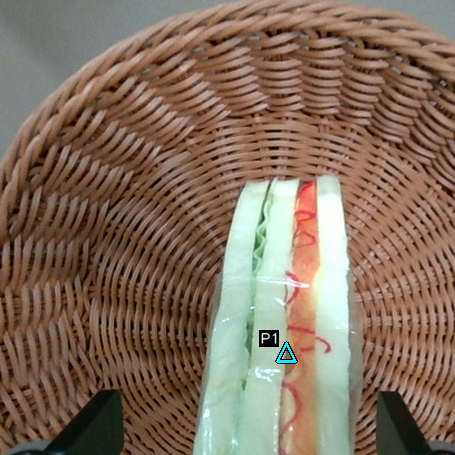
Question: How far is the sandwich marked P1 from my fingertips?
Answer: approx. 2.7 centimeters

